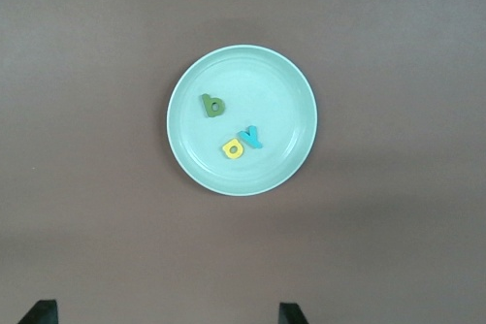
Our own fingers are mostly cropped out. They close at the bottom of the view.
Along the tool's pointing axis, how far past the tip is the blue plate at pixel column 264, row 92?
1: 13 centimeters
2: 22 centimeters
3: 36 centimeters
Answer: 3
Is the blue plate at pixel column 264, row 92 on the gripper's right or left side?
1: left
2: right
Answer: 2
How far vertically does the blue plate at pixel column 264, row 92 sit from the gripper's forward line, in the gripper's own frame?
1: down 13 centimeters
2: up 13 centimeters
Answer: 2
